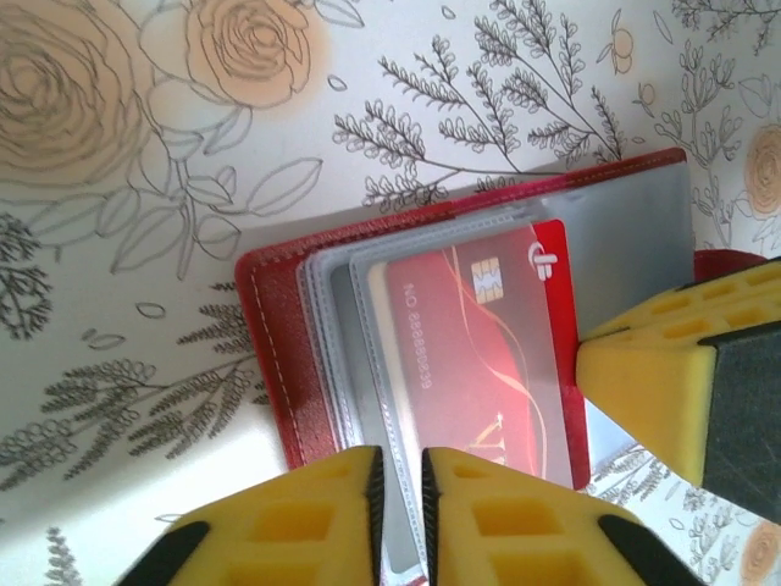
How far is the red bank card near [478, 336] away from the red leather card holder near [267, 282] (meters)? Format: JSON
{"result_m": 0.055}

